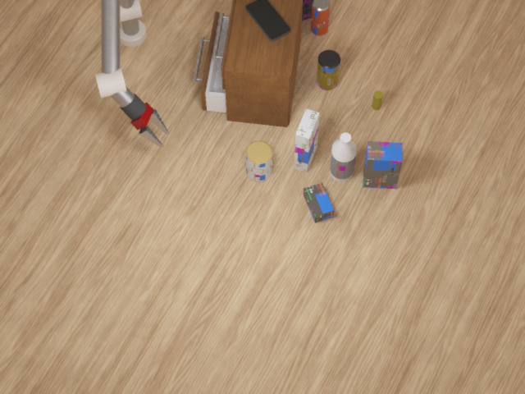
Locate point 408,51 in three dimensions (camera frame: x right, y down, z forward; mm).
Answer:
(438, -438, 3485)

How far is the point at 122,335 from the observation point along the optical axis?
10.073 ft

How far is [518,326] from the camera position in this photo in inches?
121.22

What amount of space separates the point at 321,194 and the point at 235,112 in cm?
35.7

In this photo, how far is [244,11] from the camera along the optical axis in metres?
3.229

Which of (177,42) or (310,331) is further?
(177,42)

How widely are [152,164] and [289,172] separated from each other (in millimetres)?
392

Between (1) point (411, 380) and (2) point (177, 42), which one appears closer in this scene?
(1) point (411, 380)

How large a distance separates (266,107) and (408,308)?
69.5 cm

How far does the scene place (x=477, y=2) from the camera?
11.707 feet

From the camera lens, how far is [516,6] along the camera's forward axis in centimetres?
355.9

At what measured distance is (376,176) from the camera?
321.2 cm

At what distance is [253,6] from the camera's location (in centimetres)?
322.7

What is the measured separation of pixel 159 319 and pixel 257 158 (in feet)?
1.692

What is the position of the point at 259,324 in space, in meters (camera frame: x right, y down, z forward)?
(-0.008, 0.340, 3.083)

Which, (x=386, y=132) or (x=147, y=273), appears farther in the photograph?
(x=386, y=132)

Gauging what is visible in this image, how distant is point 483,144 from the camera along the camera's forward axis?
10.941 feet
